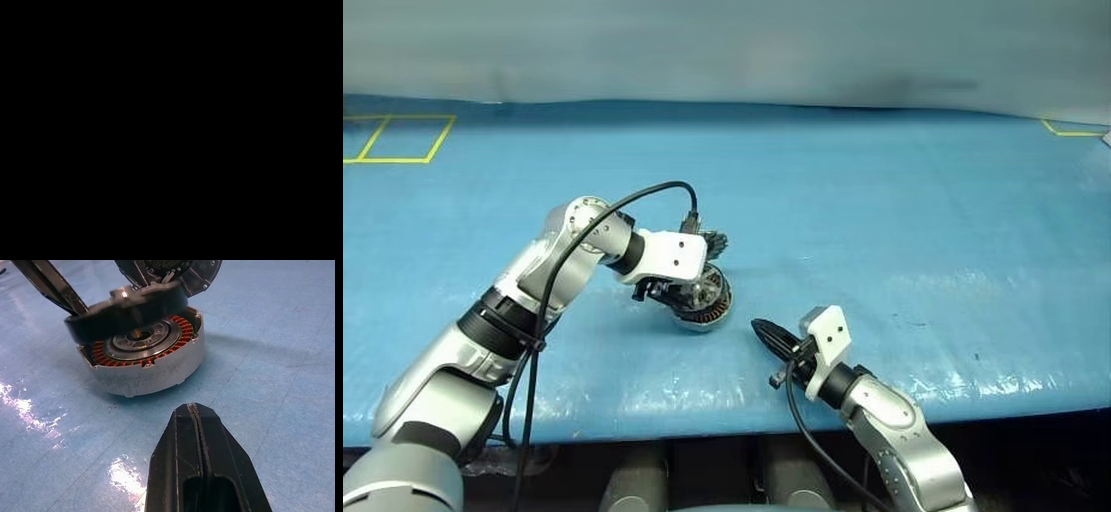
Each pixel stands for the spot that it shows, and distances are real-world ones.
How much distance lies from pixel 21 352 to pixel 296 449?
289 mm

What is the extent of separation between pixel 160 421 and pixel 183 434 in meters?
0.069

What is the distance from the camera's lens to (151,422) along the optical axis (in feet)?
0.462

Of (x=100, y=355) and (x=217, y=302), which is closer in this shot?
(x=100, y=355)

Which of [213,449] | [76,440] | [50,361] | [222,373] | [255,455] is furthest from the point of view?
[50,361]

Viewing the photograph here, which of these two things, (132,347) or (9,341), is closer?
(132,347)

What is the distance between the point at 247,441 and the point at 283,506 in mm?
34

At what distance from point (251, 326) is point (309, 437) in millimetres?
119

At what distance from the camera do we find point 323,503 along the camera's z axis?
93 mm

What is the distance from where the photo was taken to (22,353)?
0.249 m

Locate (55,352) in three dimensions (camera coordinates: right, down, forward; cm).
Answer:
(-12.5, -3.7, 23.5)

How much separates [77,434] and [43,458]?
2.5cm

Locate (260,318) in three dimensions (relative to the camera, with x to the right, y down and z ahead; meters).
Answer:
(0.090, -0.065, 0.205)

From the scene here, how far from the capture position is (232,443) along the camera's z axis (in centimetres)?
7.1

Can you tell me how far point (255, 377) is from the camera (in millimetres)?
152

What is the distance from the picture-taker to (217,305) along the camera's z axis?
241 millimetres

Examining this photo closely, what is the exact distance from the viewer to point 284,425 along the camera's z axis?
0.122 m

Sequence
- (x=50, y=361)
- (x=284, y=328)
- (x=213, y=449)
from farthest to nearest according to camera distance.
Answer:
(x=50, y=361)
(x=284, y=328)
(x=213, y=449)

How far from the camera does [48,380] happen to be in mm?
198

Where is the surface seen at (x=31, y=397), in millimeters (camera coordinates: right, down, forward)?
(-119, 10, 185)

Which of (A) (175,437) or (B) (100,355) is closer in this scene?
(A) (175,437)

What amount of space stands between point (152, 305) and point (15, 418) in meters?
0.143

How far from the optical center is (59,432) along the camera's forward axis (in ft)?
0.490
